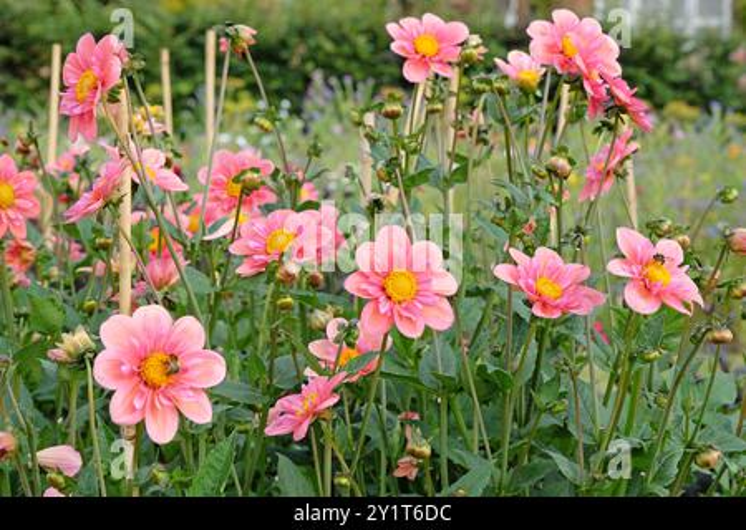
> How much is the distance from the pale pink bloom located at <156, 370> to the bamboo stake located at <125, 265>? Use feet. Leave out the unit.
0.6
> Not the length, the width: how wide is the pale pink bloom located at <156, 370>? Use feet. Leave out the unit.
0.3
> How far does the camera sit from the pale pink bloom located at <156, 370>? Use feet. Leave out the unit.
4.6
